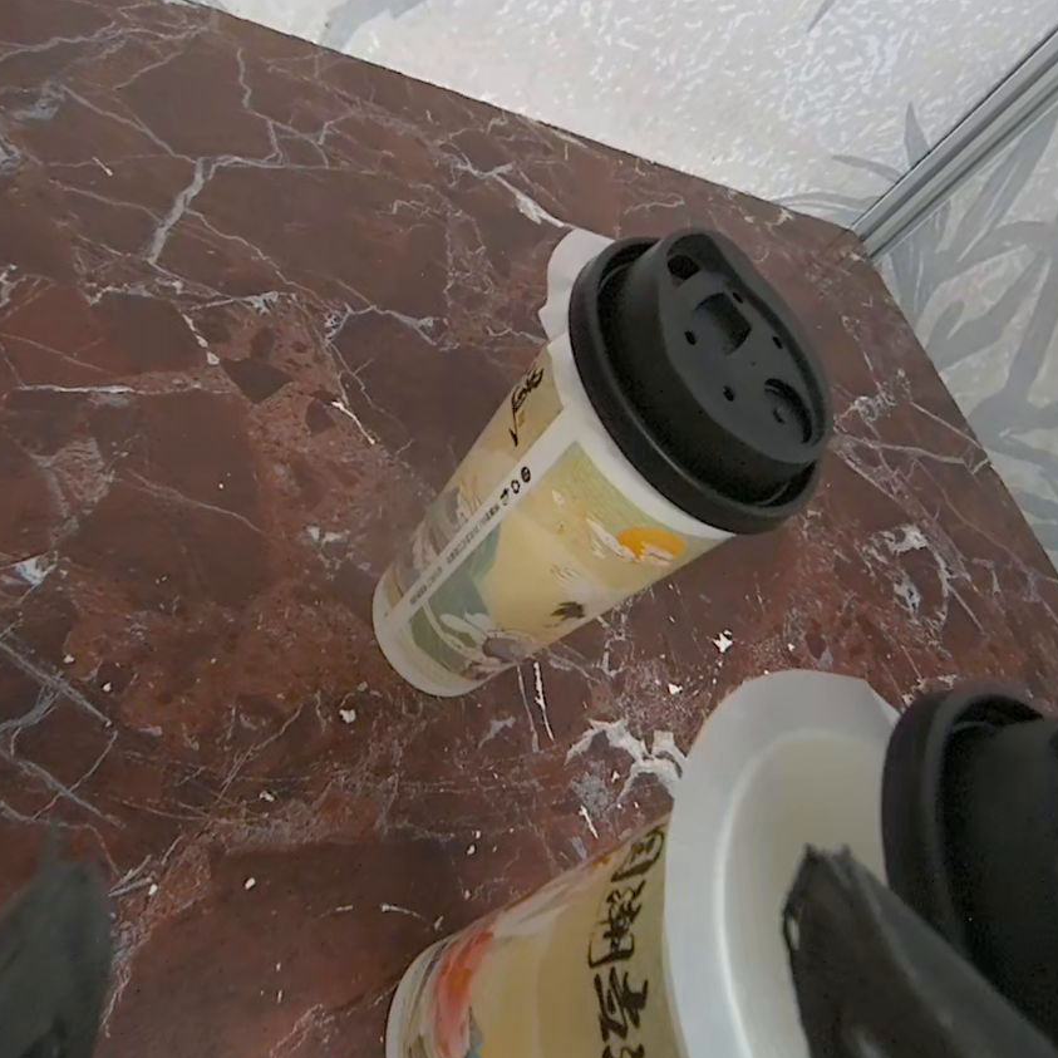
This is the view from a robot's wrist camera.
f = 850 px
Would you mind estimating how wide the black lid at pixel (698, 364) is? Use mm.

About 88 mm

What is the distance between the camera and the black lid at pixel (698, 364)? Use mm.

About 221 mm

